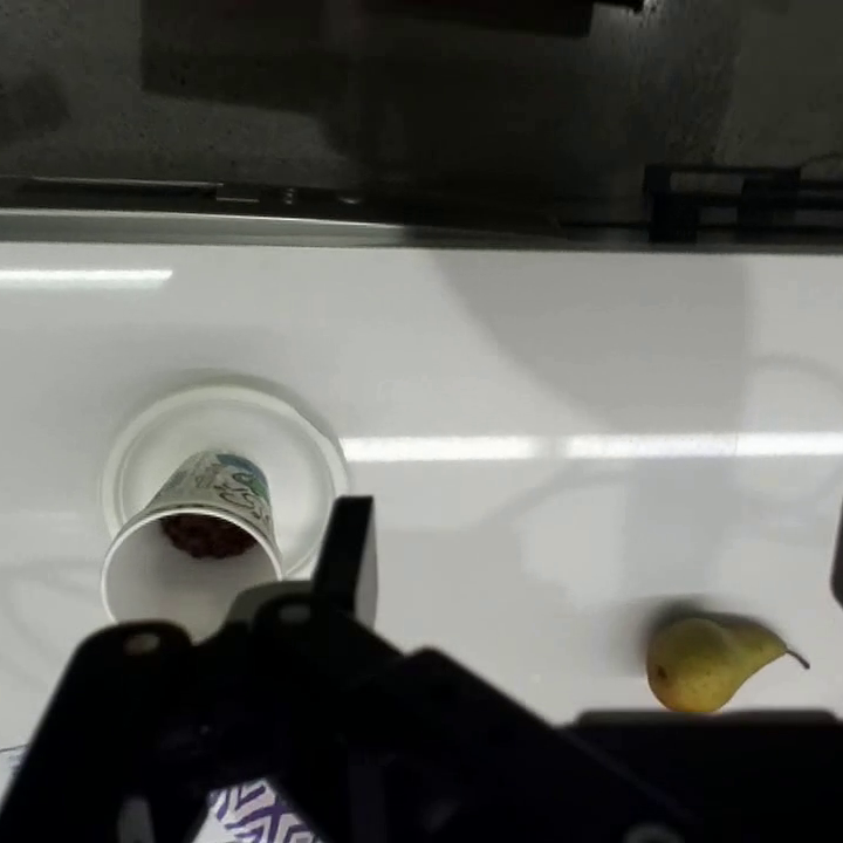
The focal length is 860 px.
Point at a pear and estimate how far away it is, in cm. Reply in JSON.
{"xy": [708, 653], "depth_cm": 57.6}
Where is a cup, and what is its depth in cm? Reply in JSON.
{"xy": [193, 552], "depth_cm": 52.2}
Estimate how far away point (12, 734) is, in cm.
57.9
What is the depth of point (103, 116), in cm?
128.4
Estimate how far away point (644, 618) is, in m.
0.614
